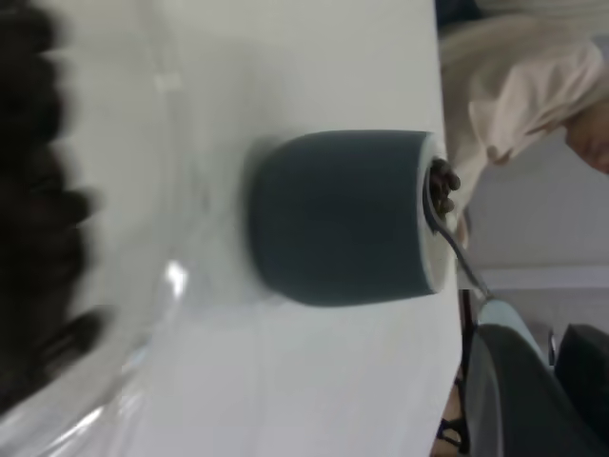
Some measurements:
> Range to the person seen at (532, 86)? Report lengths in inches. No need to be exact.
38 in
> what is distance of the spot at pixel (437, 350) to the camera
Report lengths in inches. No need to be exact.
28 in
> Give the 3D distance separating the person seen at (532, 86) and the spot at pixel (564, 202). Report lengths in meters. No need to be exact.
0.59 m
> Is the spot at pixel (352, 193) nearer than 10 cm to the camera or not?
No
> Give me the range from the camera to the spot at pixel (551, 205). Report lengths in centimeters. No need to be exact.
147 cm
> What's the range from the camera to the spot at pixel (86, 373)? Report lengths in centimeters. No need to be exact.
19 cm
